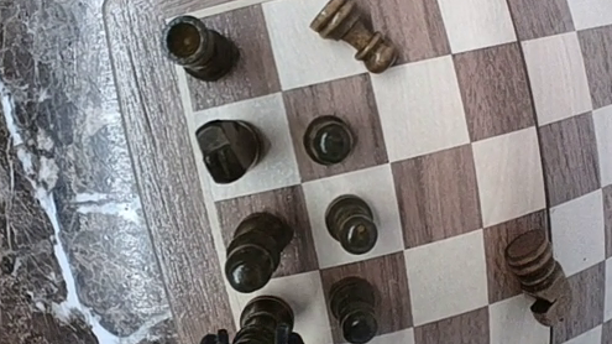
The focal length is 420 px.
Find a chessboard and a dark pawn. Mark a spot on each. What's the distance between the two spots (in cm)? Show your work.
Chessboard: pixel (510, 125), depth ≈ 12.8 cm
Dark pawn: pixel (262, 236), depth ≈ 11.3 cm
Offset in the image plane ≈ 9.3 cm
Depth offset = 12.8 - 11.3 = 1.5 cm
Total distance = √(offset in the image plane² + depth offset²) = √(9.3² + 1.5²) = 9.4 cm
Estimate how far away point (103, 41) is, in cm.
16.9
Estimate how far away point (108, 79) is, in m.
0.169
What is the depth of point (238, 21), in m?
0.138
